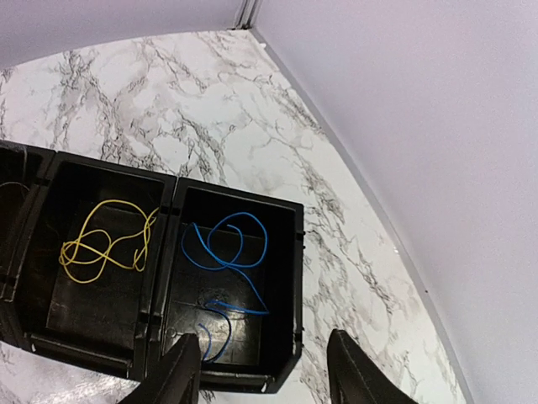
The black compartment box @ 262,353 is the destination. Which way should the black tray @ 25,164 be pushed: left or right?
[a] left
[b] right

b

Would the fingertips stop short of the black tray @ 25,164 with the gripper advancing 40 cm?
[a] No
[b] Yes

a

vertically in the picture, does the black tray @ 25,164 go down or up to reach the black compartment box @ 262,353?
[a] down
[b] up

a

